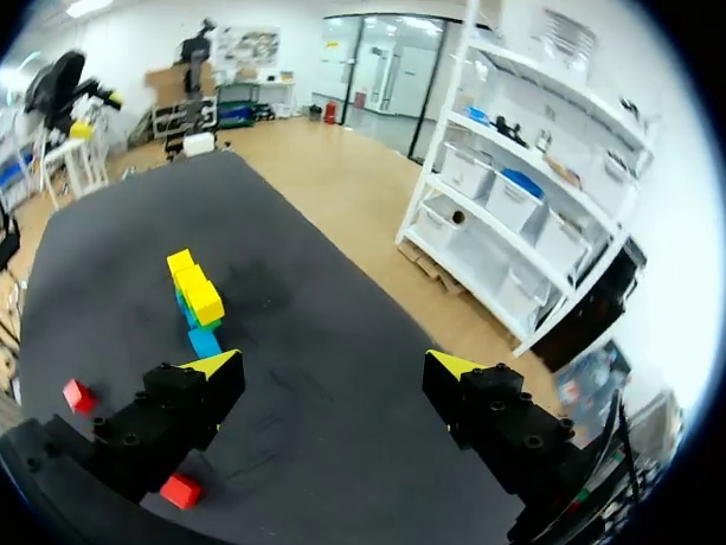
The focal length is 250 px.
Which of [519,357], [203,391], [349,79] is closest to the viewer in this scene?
[203,391]

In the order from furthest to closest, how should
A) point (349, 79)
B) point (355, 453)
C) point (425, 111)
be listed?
point (349, 79) → point (425, 111) → point (355, 453)

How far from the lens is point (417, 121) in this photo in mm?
2825

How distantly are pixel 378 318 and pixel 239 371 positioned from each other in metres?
0.283

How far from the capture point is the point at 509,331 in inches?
55.13

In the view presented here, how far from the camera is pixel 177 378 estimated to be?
57 millimetres

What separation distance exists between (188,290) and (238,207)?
305 mm

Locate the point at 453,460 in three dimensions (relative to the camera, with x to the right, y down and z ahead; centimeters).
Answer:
(11.9, 23.6, 23.5)

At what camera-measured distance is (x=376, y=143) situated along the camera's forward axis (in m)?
3.269

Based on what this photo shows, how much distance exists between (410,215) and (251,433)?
1525 millimetres

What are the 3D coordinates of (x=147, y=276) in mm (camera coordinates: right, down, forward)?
(-344, 9, 293)

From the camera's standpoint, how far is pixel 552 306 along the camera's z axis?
4.346 ft

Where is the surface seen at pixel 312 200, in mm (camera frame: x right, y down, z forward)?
(-392, -559, 1868)

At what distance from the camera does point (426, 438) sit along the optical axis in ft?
0.828

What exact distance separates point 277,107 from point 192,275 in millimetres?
4118

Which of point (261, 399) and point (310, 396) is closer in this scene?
point (261, 399)

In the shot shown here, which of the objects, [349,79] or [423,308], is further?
[349,79]

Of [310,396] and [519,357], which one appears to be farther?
[519,357]

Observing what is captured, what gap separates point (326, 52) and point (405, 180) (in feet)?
9.564

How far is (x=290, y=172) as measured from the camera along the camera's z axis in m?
2.118

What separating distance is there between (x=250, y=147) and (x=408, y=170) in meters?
1.860

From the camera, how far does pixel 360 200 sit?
2030 mm

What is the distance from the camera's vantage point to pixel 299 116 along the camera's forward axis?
3616mm
